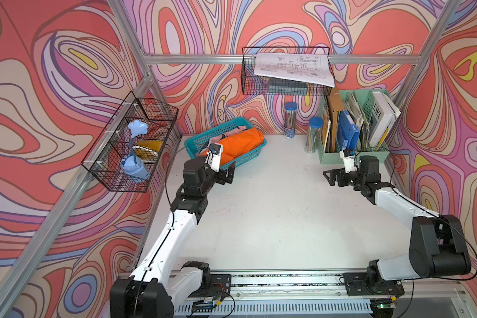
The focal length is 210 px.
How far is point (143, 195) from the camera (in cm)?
92.7
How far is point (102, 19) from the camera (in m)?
0.711
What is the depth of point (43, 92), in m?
0.520
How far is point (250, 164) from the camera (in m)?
1.092
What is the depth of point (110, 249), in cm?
74.5
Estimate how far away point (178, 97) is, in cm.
106.6
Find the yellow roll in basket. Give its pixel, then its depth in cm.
(146, 151), 71.6 cm
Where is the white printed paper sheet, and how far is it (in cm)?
(308, 68), 84.6 cm
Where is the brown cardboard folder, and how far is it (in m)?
(335, 100), 0.903 m
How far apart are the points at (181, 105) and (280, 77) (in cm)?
62.8
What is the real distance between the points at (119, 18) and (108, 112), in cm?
34.8
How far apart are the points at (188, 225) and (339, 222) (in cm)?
63.8
